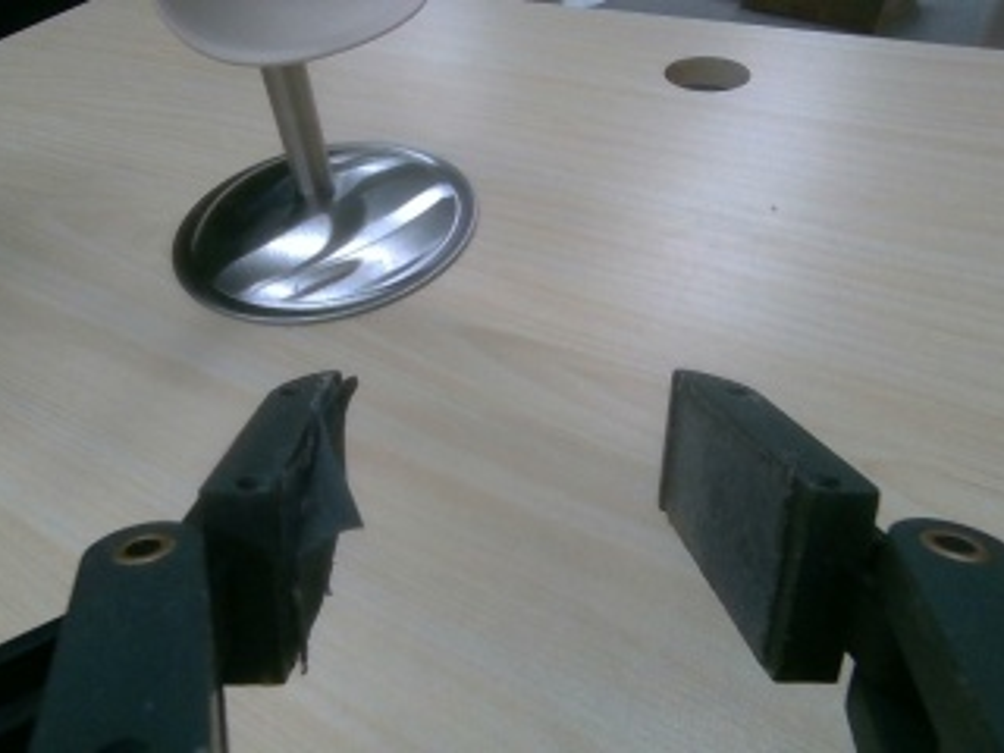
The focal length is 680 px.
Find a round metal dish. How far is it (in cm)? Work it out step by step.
Location: (287, 258)
Opposite edges: (177, 264), (476, 204)
Apparent size = √((476 − 177)² + (264 − 204)²) = 305 px
Physical size ≈ 14.3 cm
Depth = focal length × physical size / apparent size = 680 × 14.3 / 305 = 31.9 cm
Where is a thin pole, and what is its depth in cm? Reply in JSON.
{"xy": [296, 117], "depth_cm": 29.1}
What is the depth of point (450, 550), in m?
0.210
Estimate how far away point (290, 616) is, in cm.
7.2
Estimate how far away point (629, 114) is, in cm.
38.2
